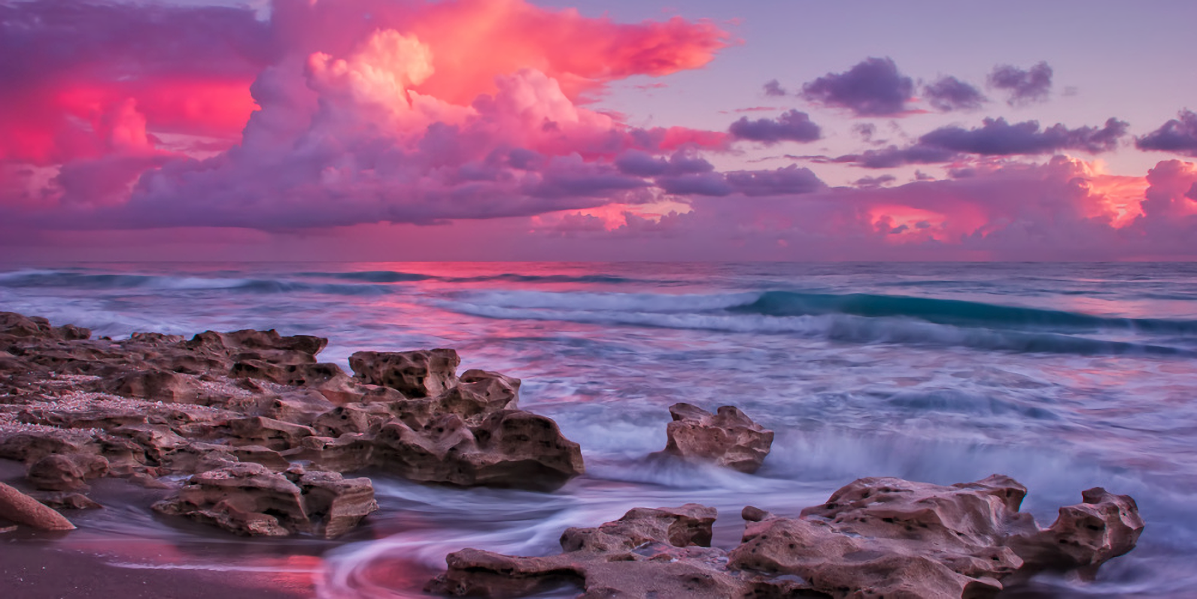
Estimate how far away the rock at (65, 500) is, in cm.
378.5
